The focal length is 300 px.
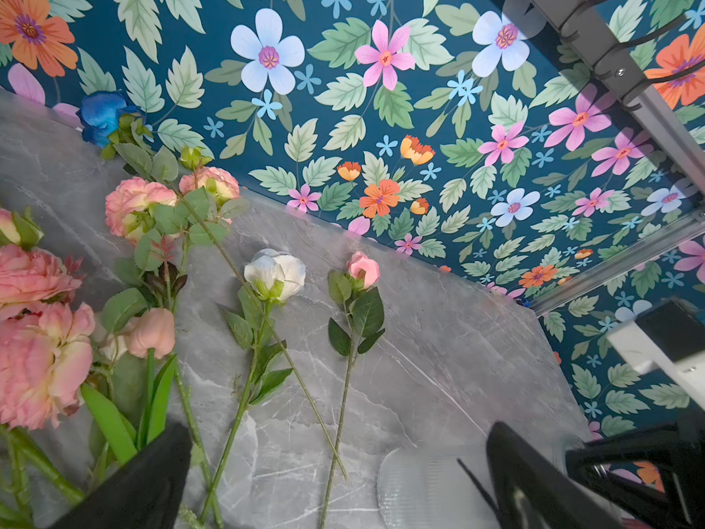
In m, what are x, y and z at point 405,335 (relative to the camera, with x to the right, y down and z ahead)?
(0.086, 0.111, 0.504)

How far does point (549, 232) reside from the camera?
646 mm

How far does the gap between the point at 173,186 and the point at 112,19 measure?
7.04 inches

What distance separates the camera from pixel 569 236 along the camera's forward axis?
66.1 cm

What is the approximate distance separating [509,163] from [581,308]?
1.642 ft

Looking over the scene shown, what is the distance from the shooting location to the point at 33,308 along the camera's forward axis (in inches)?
7.87

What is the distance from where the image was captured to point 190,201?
352mm

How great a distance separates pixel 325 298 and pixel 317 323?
1.77 inches

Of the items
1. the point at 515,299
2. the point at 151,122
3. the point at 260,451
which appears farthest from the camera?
the point at 515,299

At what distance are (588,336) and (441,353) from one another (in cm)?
49.2

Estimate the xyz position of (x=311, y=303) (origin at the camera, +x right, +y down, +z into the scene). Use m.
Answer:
(-0.060, 0.053, 0.431)

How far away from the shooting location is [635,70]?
38.4 cm

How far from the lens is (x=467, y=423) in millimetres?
475

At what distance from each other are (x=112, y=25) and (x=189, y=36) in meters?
0.083

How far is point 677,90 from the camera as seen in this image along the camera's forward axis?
1.454 feet

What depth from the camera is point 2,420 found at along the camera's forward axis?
0.179 m

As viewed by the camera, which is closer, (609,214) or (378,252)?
(378,252)

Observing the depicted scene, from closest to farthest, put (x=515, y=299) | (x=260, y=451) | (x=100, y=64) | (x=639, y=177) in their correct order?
(x=260, y=451)
(x=100, y=64)
(x=639, y=177)
(x=515, y=299)

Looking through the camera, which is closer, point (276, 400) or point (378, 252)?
point (276, 400)

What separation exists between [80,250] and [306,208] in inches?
12.66

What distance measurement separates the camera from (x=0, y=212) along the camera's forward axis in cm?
22.4

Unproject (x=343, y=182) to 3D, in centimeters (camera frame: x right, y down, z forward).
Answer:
(-1.6, -13.0, 51.4)

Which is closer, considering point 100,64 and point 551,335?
point 100,64
